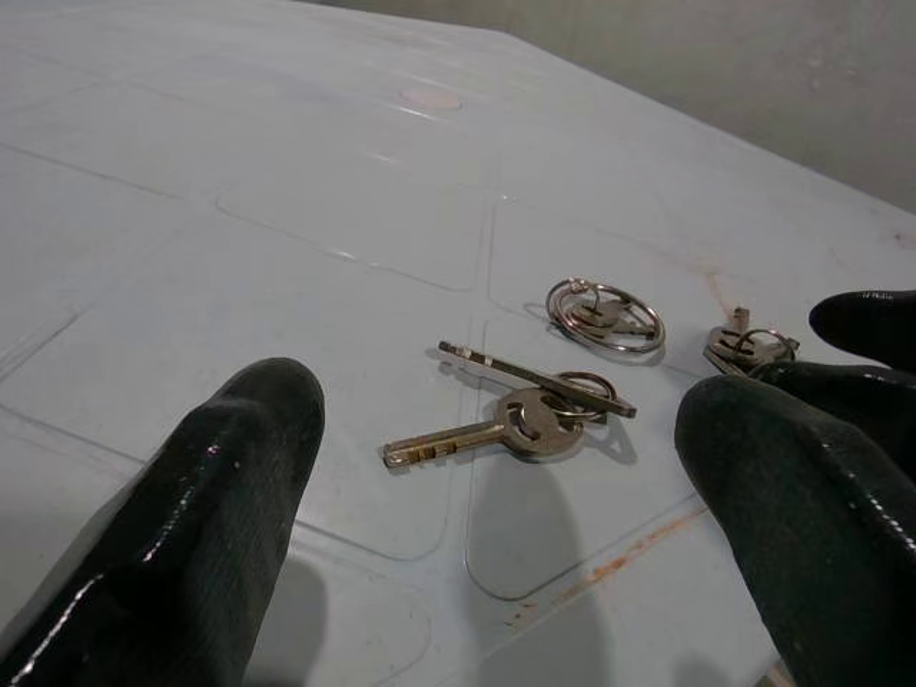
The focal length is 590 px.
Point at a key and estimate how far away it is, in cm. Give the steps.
Pixel: (574, 392)
Opposite edges: (442, 351), (634, 412)
Apparent size = √((634 - 442)² + (412 - 351)²) = 201 px
Physical size ≈ 5.9 cm
Distance = focal length · physical size / apparent size = 590 · 5.9 / 201 = 17.3 cm
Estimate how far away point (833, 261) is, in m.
0.354
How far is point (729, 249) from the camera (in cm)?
32.4
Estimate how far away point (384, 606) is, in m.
0.113
